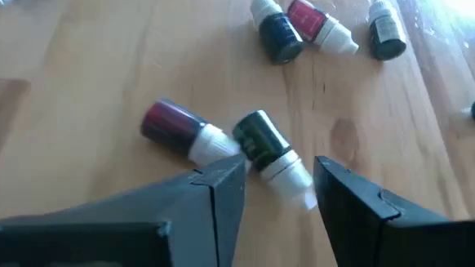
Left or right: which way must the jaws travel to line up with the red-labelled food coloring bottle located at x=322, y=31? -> right
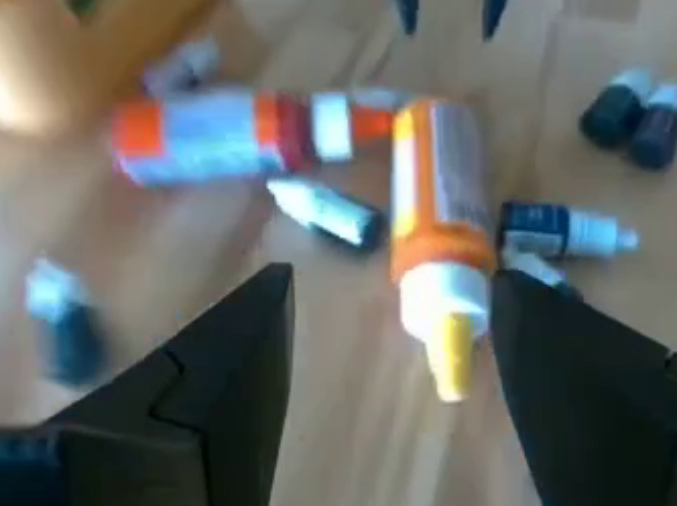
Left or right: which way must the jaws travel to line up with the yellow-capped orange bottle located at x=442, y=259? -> right
